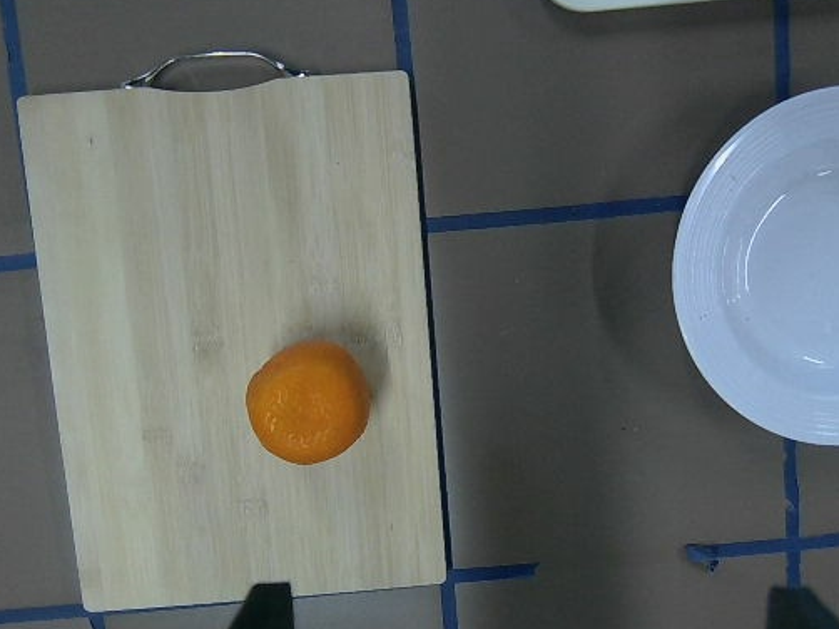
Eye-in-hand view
1. Suppose you stand behind the camera facing the same way. Which shoulder, right or left, is the white round plate at pixel [826, 281] closer to?
Right.
2. Pushing it toward the image centre, which direction does the white round plate at pixel [826, 281] go: right or left?
Left.
